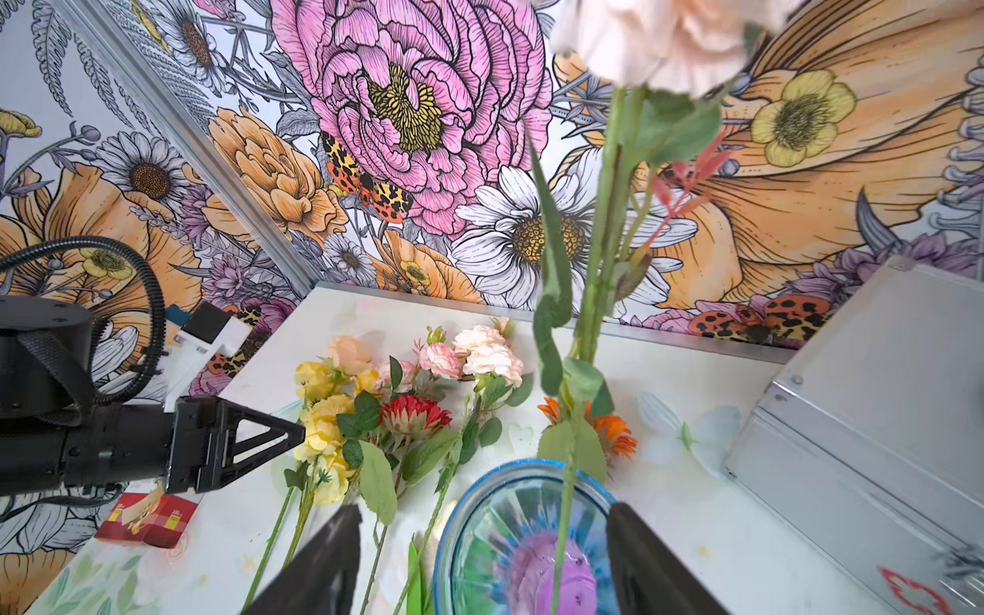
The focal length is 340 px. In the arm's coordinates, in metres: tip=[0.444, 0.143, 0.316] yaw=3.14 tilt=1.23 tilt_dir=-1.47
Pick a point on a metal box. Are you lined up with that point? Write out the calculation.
Metal box: at (879, 400)
Spot straight below the gripper: below the picture
Offset right in the picture ≈ 0.211 m
Offset up in the picture ≈ 0.086 m
Picture right, in the arm's axes = (cos(yaw), sin(yaw)) = (cos(3.14), sin(3.14)) = (-1.000, 0.002)
Picture up, in the arm's axes = (-sin(yaw), cos(yaw)) = (-0.002, -1.000)
Move = offset right × picture right + offset up × picture up = 0.211 × (-1.000, 0.002) + 0.086 × (-0.002, -1.000) = (-0.211, -0.086) m
Goal = tip + move = (0.444, 0.143) + (-0.211, -0.086) = (0.233, 0.057) m
Length of the move = √((-0.211)² + (-0.086)²) = 0.228 m
Lined up (within 0.02 m)? 0.228 ≥ 0.02, so no
